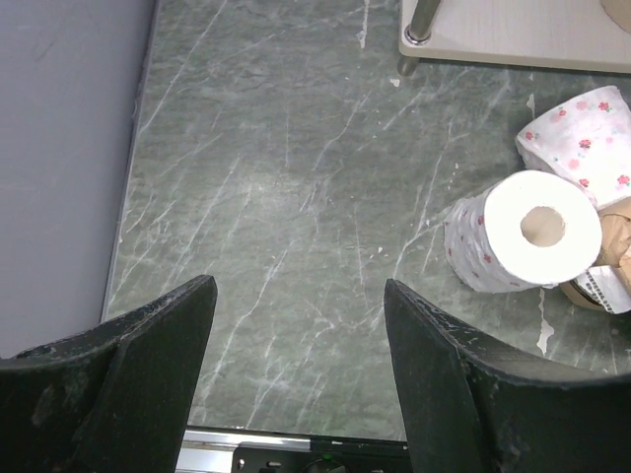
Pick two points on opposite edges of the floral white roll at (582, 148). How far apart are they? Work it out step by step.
Physical span ≈ 11.2 cm
Edge pixels: (561, 104), (610, 204)
Span in the image = √((610 − 561)² + (204 − 104)²) = 111 px
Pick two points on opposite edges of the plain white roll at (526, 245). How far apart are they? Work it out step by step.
Physical span ≈ 9.9 cm
Edge pixels: (497, 184), (545, 284)
Span in the image = √((545 − 497)² + (284 − 184)²) = 111 px
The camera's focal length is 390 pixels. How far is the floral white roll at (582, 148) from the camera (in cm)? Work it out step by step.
Depth = focal length × physical span ÷ span in the image = 390 × 11.2 ÷ 111 = 39.4 cm
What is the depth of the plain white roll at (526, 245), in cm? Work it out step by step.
Depth = focal length × physical span ÷ span in the image = 390 × 9.9 ÷ 111 = 34.8 cm
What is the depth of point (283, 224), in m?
0.464
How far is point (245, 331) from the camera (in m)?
0.441
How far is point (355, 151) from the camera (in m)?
0.482
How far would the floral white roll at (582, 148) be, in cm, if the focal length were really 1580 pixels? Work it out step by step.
Depth = focal length × physical span ÷ span in the image = 1580 × 11.2 ÷ 111 = 159.4 cm
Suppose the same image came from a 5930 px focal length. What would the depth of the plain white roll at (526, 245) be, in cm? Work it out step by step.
Depth = focal length × physical span ÷ span in the image = 5930 × 9.9 ÷ 111 = 528.9 cm
